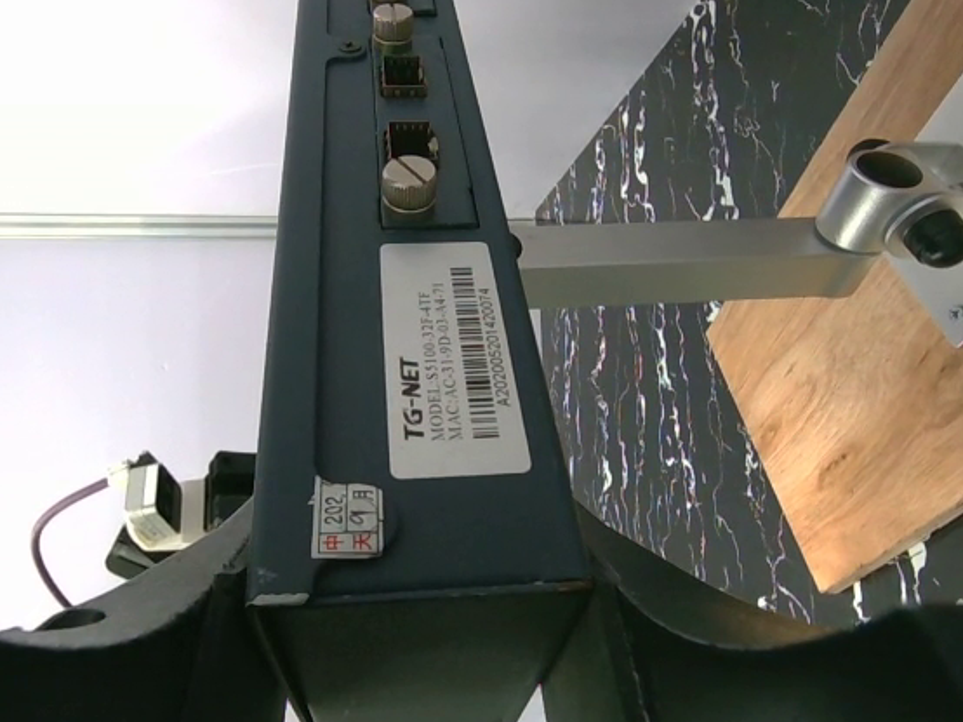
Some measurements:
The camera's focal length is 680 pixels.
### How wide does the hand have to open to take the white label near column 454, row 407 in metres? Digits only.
0.020

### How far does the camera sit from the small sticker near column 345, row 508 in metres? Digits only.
0.089

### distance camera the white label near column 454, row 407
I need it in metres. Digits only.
0.101

